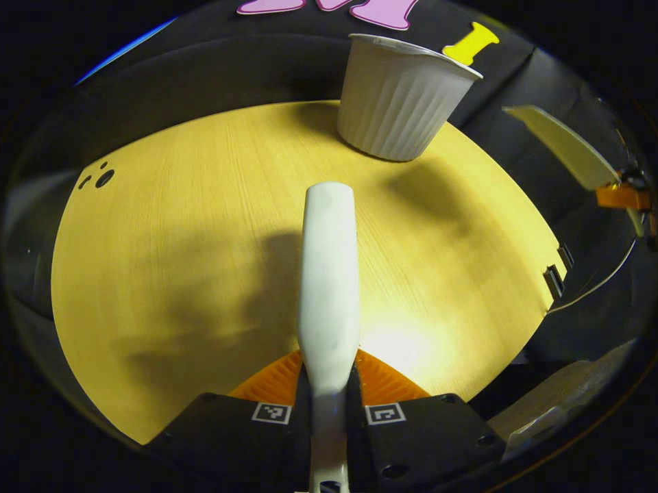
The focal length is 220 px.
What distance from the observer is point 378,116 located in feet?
0.777

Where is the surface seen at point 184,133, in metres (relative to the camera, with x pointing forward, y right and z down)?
(0.280, -0.257, -0.233)

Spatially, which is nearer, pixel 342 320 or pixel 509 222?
pixel 342 320

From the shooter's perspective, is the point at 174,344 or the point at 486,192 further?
the point at 486,192

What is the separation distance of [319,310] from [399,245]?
0.548ft

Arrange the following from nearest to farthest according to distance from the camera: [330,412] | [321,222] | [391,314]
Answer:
1. [330,412]
2. [321,222]
3. [391,314]

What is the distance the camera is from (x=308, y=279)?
113mm

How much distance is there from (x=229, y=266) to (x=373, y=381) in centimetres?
17.7

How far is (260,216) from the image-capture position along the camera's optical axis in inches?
9.12

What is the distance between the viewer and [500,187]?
0.341m

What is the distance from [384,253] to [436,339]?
128 mm

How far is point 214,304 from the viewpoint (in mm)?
185

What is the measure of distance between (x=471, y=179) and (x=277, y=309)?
40.1cm

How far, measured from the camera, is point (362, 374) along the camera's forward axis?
0.098 m

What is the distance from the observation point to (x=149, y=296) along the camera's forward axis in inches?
6.79

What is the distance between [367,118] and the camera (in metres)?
0.247

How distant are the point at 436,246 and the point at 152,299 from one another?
0.340 meters

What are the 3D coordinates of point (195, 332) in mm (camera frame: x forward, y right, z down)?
(169, -130, 95)

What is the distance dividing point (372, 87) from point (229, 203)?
24.0 cm

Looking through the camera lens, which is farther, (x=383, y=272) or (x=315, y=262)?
(x=383, y=272)

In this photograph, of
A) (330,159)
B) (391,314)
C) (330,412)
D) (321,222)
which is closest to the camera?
(330,412)

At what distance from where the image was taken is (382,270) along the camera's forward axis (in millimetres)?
226

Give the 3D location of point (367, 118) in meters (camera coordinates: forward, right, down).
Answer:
(0.247, 0.053, -0.197)
